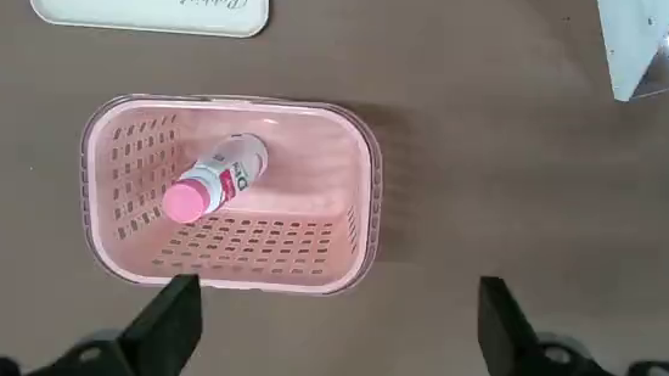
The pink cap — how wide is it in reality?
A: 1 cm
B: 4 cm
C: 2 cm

B

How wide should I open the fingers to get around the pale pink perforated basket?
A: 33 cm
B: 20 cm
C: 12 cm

B

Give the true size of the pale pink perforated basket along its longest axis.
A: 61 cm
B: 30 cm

B

